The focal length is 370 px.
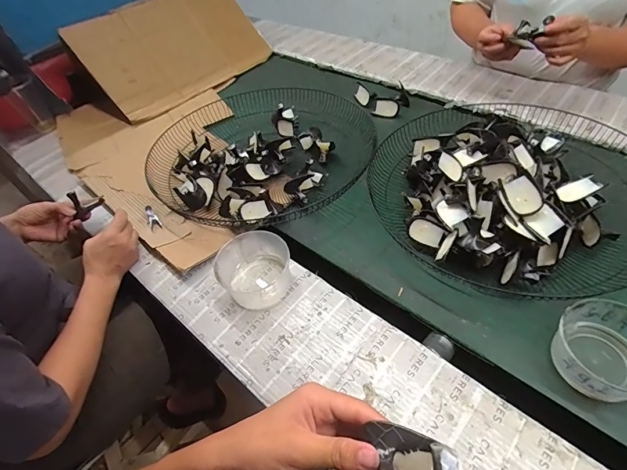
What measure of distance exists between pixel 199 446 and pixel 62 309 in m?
0.481

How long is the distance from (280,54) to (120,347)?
103.5 cm

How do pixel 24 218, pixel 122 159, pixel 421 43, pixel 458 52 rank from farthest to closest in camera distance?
pixel 421 43 > pixel 458 52 > pixel 122 159 > pixel 24 218

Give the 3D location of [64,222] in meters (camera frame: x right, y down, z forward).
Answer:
(-0.495, -0.025, 0.727)

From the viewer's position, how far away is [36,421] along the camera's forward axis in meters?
0.450

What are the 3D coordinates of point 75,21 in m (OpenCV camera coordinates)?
(-0.708, -0.634, 1.086)

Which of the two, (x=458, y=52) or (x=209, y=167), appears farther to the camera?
(x=458, y=52)

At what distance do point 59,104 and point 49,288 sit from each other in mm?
795

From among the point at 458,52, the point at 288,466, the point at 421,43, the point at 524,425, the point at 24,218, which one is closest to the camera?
the point at 288,466

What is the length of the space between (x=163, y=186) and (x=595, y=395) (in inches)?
32.23

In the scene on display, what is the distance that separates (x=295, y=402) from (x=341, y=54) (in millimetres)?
1110

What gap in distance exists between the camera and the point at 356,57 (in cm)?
115.7

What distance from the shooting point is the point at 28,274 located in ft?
1.746

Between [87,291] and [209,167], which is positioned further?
[209,167]

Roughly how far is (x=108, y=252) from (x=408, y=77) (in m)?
0.861

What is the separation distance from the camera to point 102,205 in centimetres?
75.0

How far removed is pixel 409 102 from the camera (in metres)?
0.937

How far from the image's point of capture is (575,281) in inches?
22.23

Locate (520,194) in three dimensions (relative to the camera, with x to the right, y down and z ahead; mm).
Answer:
(311, -61, 549)

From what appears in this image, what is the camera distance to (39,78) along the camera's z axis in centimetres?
112.8

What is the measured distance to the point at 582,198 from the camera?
1.854ft

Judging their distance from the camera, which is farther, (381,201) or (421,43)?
(421,43)

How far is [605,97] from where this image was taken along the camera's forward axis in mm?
857
